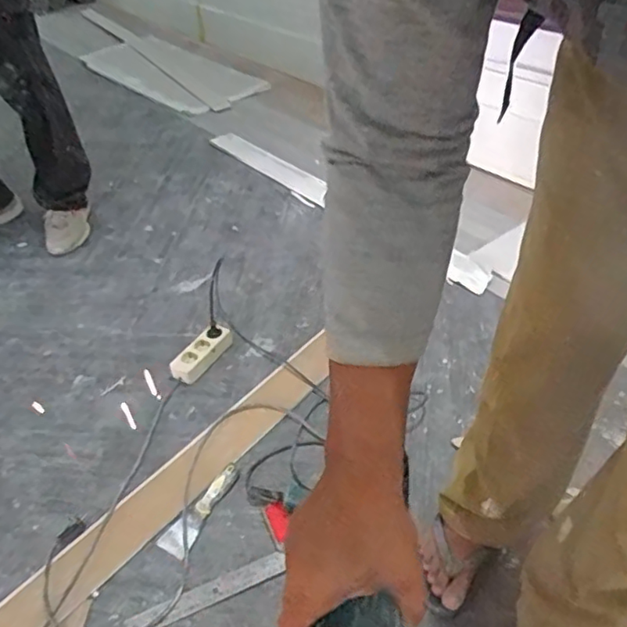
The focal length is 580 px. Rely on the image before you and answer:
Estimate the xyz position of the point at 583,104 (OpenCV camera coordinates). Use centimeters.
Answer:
(23.6, -18.2, 51.8)

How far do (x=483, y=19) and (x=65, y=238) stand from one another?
1.601 meters

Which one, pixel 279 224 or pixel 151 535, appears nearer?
pixel 151 535

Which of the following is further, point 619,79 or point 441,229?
point 619,79

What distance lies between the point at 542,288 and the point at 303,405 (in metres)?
0.654

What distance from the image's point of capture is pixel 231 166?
7.091 ft

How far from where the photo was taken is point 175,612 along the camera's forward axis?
896 mm

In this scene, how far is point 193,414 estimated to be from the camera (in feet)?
3.937

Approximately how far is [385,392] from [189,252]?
1340mm

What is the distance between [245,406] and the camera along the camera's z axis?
3.913ft

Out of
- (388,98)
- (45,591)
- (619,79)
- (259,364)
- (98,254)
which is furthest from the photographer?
(98,254)

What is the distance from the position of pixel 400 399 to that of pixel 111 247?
1.492m

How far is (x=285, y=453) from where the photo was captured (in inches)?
43.18

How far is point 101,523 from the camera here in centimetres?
100.5

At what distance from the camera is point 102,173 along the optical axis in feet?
6.595

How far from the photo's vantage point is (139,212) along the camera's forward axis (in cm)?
189.1

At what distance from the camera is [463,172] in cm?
39.6

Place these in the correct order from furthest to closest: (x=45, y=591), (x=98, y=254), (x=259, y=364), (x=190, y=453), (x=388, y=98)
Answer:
(x=98, y=254) → (x=259, y=364) → (x=190, y=453) → (x=45, y=591) → (x=388, y=98)

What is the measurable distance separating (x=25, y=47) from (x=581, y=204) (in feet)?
5.234

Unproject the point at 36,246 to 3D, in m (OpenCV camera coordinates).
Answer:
(-0.809, -0.194, 1.712)

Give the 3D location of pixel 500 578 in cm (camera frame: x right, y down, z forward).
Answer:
(29.1, 41.3, 88.6)

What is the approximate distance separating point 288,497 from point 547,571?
1.418 feet
